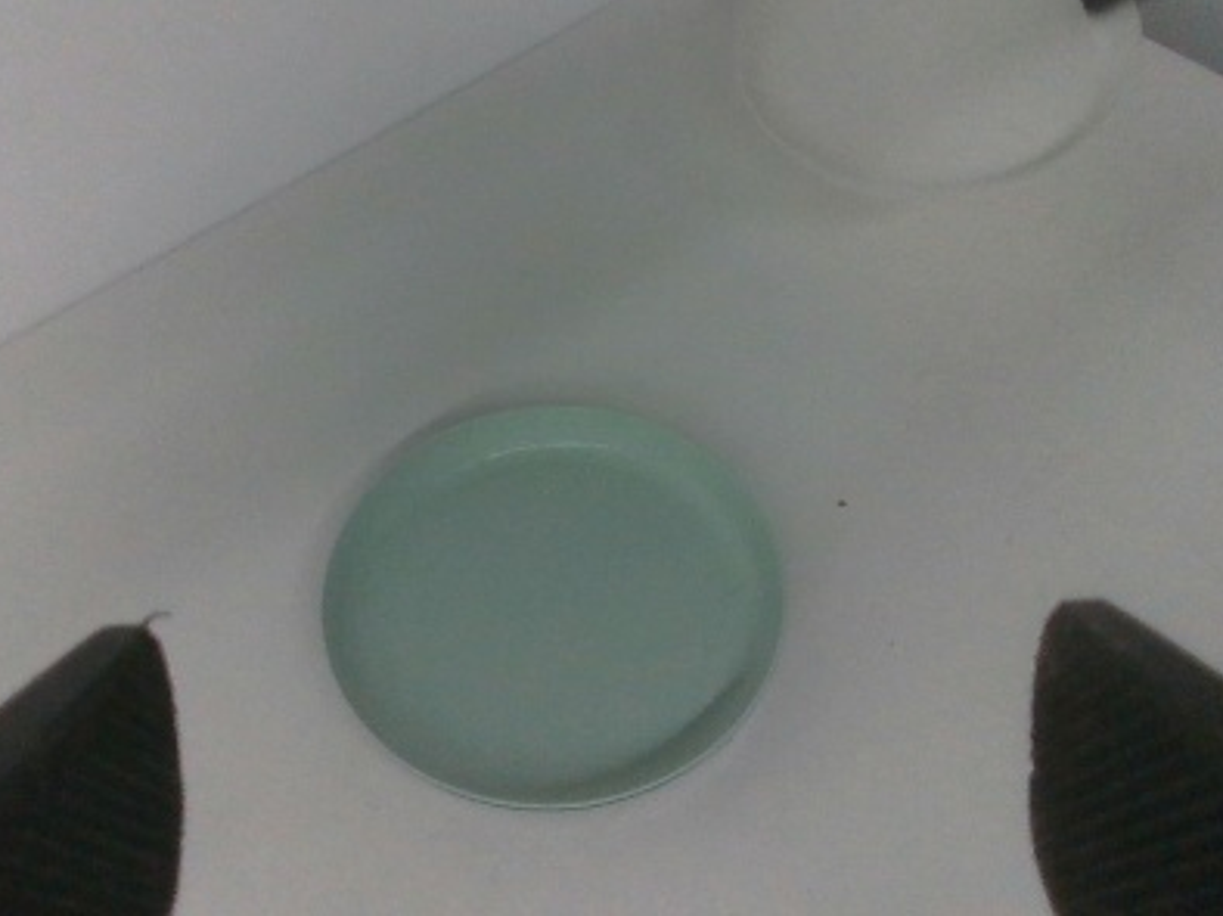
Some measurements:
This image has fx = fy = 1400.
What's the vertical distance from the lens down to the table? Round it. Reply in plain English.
The lens's height over the table is 51 centimeters.
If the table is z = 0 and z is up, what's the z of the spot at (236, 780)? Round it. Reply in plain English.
Measured up from the table, the spot at (236, 780) is at 0 centimeters.
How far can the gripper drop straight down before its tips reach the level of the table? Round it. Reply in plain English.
The fingertips are 40 centimeters off the table.
